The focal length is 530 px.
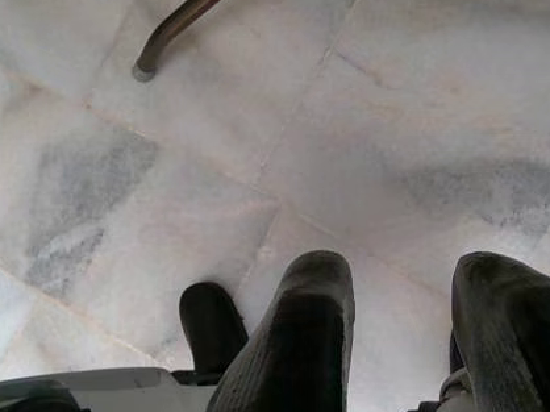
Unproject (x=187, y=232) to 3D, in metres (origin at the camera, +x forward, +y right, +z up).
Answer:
(0.693, -0.110, -0.034)

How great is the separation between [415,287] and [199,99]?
1.188 ft

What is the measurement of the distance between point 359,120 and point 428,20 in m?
0.142

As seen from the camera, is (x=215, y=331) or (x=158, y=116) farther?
(x=158, y=116)

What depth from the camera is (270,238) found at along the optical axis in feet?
2.165

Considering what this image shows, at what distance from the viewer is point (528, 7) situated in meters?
0.596

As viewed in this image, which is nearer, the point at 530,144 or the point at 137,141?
the point at 530,144

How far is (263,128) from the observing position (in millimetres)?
676

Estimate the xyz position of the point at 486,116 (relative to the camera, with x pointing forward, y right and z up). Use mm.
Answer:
(598, 243, 103)

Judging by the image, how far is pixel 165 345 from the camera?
2.256 feet

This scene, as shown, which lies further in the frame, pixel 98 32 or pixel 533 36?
pixel 98 32

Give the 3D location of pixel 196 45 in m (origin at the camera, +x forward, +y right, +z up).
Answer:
(0.715, -0.100, 0.208)

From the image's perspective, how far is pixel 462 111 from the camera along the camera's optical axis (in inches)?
23.88

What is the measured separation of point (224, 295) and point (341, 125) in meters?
0.251

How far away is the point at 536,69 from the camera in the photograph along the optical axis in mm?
587

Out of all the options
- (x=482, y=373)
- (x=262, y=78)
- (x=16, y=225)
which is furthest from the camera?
(x=16, y=225)

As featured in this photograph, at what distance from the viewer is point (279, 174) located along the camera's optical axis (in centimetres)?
66.4

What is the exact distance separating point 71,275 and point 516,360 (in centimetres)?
74.2

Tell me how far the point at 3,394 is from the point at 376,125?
470mm

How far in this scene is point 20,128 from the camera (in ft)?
2.571

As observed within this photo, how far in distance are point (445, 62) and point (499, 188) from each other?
0.162 metres

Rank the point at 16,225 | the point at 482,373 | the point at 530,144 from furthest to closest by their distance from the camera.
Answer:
the point at 16,225, the point at 530,144, the point at 482,373

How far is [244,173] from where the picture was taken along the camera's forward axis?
0.679 m
